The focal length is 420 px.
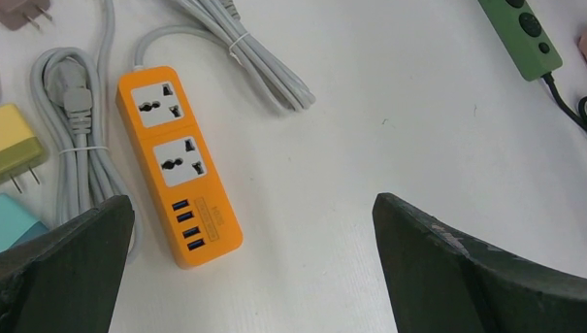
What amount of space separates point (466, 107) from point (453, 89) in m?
0.025

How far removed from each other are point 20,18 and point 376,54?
0.351 m

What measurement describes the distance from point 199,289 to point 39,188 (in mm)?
142

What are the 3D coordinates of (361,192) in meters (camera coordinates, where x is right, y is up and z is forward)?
(0.064, -0.025, 0.412)

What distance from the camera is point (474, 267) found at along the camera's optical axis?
8.6 centimetres

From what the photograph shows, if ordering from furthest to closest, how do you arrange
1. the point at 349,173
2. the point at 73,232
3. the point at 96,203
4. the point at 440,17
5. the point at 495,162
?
1. the point at 440,17
2. the point at 495,162
3. the point at 349,173
4. the point at 96,203
5. the point at 73,232

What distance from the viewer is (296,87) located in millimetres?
371

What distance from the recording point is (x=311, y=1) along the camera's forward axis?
45.7 centimetres

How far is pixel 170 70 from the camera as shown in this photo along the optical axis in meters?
0.330

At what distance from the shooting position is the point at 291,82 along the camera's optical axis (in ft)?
1.211

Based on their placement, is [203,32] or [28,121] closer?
[28,121]

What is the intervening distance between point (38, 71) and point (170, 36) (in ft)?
0.393

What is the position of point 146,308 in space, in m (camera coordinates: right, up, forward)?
(-0.109, -0.104, 0.305)

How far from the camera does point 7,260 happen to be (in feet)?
0.276

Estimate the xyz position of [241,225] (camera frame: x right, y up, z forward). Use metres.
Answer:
(-0.045, -0.049, 0.352)

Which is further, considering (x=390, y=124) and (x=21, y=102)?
(x=390, y=124)

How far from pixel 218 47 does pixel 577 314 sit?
0.375 meters

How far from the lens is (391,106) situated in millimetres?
460

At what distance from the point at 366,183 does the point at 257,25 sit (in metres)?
0.191

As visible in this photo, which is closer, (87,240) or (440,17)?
(87,240)

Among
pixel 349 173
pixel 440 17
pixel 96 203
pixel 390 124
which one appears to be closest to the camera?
pixel 96 203

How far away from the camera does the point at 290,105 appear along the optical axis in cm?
37.8

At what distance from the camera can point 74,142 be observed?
0.972 ft
